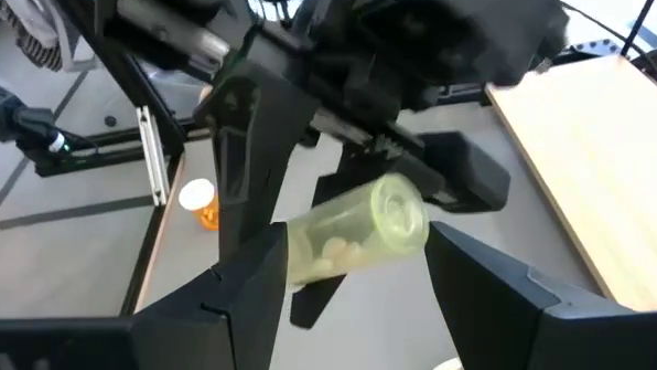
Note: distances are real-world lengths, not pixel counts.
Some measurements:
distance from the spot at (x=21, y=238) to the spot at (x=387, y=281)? 59.0 cm.
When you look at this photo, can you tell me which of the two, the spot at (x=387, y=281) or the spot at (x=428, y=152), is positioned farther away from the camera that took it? The spot at (x=387, y=281).
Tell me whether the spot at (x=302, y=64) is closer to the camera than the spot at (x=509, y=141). Yep.
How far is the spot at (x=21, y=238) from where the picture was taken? 58.4 cm.
